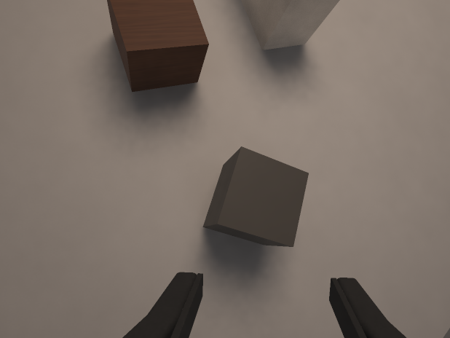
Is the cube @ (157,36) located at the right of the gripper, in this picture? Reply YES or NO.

NO

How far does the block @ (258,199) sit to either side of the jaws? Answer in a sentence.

Centering the tool tip on the block @ (258,199) calls for a sideways translation of 0.4 centimeters to the left.

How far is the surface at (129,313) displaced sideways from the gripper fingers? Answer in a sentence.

Seen from the wrist camera, the surface at (129,313) is offset from the fingertips by 7.8 centimeters to the left.

